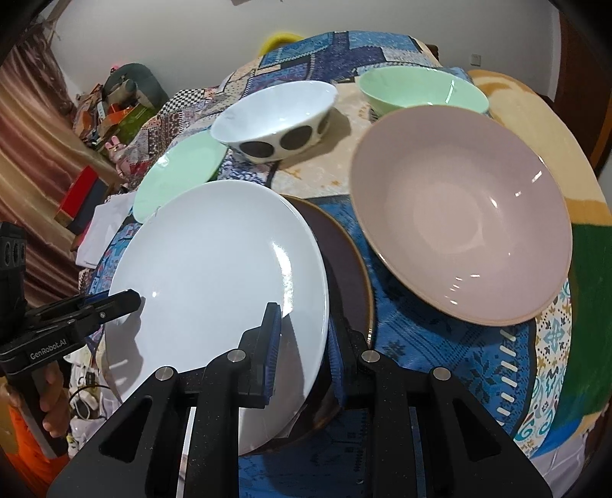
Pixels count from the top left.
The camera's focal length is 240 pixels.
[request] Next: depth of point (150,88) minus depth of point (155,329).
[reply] 0.905 metres
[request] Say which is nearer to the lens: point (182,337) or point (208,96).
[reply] point (182,337)
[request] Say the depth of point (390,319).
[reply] 0.129 metres
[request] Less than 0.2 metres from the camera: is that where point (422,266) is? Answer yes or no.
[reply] yes
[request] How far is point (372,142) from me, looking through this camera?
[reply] 0.138 metres
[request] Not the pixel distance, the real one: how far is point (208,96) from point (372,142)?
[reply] 0.922 metres
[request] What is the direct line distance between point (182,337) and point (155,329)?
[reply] 0.031 metres
